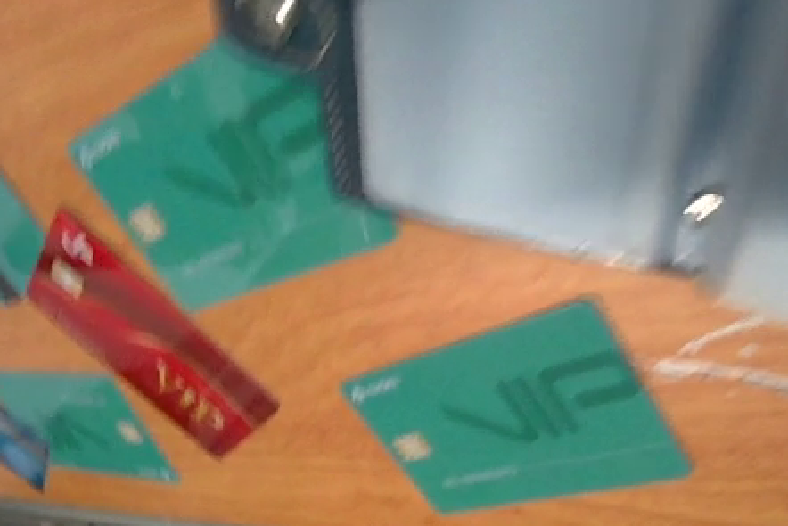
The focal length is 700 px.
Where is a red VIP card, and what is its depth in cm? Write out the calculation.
Location: (86, 289)
Edge pixels: (43, 250), (252, 431)
Size in pixels = sqrt((252 - 43)**2 + (431 - 250)**2) = 276 px
Real size ~ 8.5 cm
Depth = focal length * real size / size in pixels = 700 * 8.5 / 276 = 21.6 cm
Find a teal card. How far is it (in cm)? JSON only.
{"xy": [533, 409], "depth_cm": 17.6}
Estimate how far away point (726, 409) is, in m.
0.155
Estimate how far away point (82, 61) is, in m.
0.164
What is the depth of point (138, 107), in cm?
16.6
